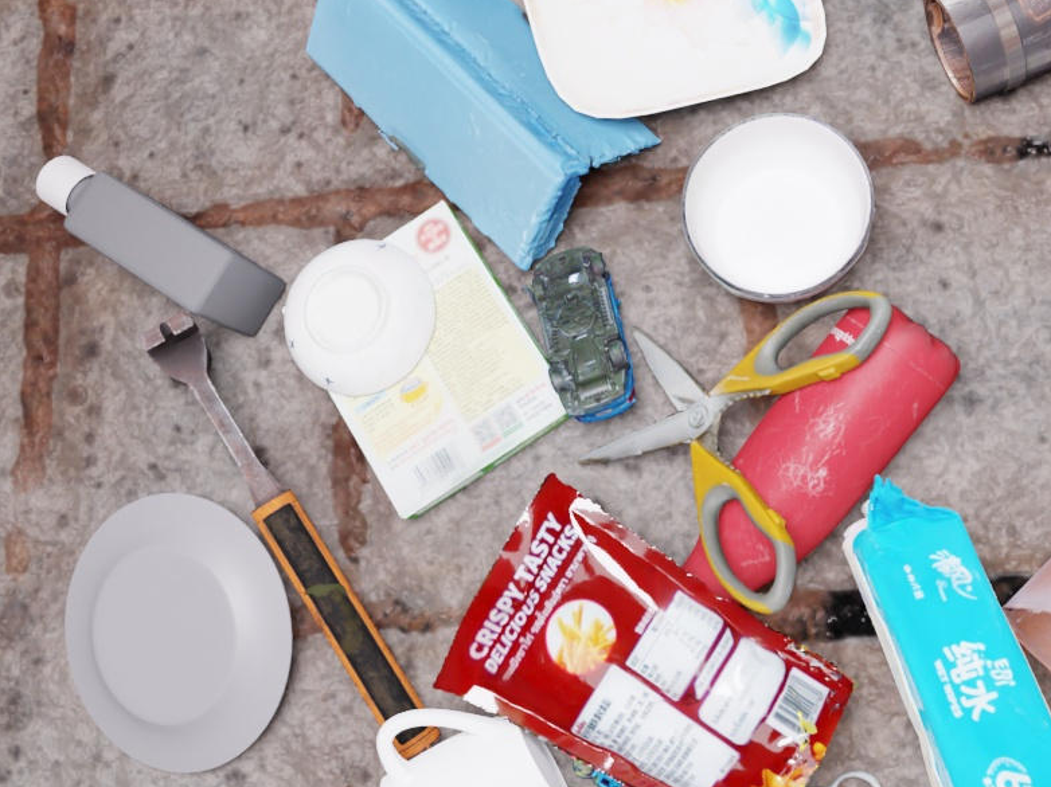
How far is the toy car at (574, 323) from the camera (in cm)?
77.6
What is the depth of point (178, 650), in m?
0.785
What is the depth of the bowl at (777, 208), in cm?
75.9
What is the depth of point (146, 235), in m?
0.806
